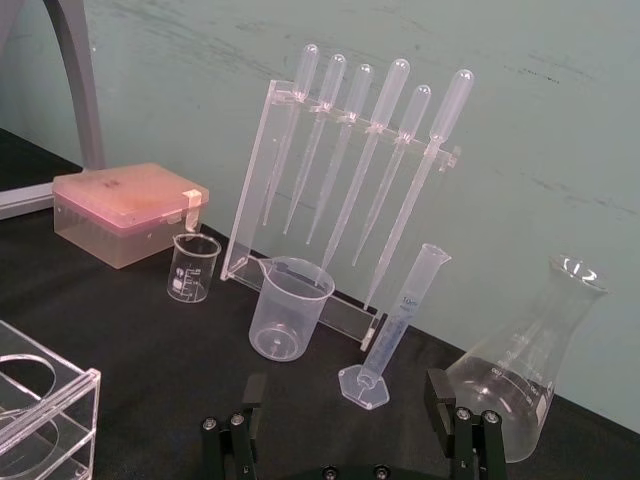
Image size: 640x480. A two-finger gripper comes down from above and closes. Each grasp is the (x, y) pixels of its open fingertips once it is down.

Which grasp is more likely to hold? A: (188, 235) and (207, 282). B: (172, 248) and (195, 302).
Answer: B

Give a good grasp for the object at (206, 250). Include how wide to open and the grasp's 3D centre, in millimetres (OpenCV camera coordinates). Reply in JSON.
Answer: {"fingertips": [[169, 251], [214, 298]], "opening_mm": 73, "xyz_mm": [-115, 24, 339]}

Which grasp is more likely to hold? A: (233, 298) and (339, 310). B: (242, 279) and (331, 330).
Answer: B

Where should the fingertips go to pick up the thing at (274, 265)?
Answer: [[245, 274], [331, 334]]

